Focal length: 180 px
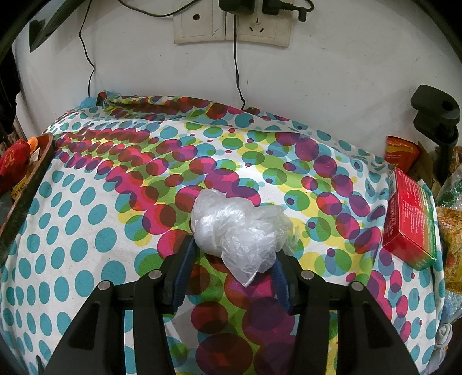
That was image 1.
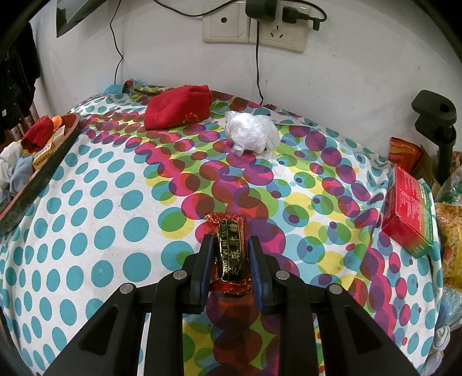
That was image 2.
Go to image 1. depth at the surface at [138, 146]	8.0 inches
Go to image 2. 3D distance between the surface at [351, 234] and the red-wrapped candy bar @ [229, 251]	4.4 inches
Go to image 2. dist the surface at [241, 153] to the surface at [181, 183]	2.9 inches
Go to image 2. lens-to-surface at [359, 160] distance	7.1 inches
